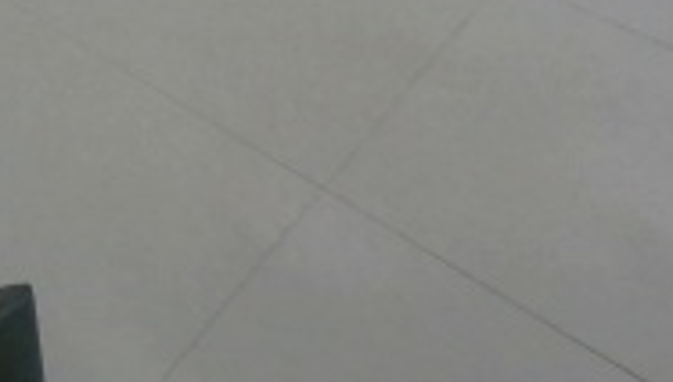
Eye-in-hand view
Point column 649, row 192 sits 202 millimetres from the camera.
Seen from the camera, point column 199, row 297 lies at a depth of 201 millimetres.
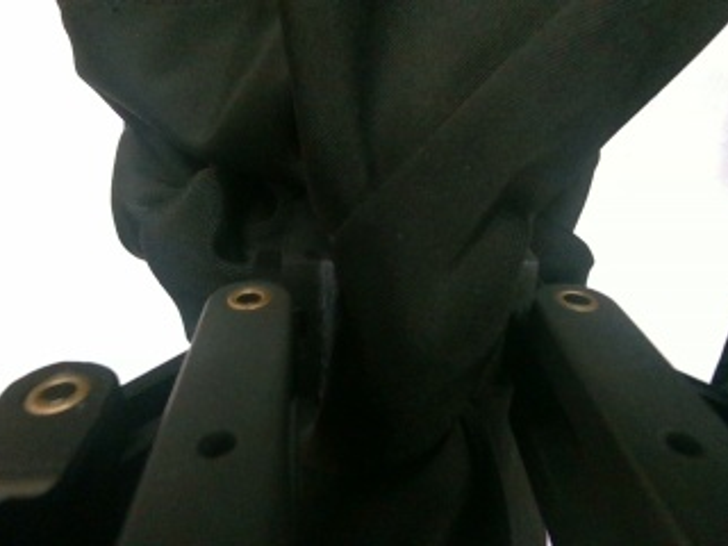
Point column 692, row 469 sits 52 millimetres from the camera.
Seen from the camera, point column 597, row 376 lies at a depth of 66 millimetres.
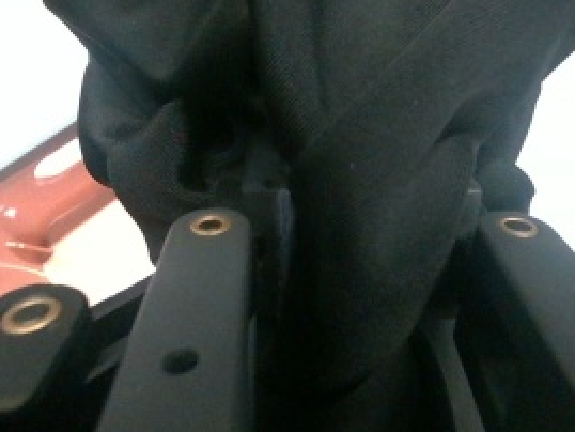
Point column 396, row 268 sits 79 millimetres from the camera.
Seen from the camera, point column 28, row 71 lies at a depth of 330 millimetres.
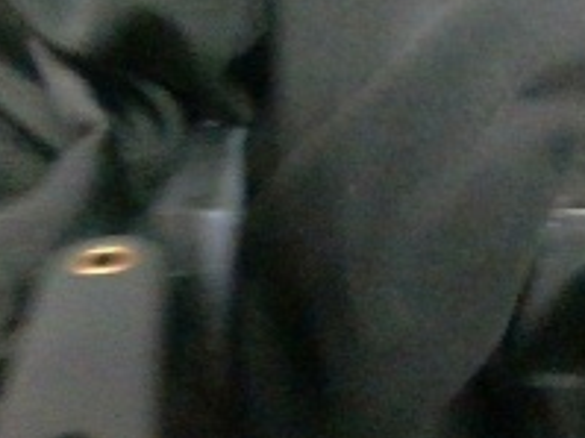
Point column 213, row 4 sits 89 millimetres from the camera.
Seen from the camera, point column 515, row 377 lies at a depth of 88 millimetres.
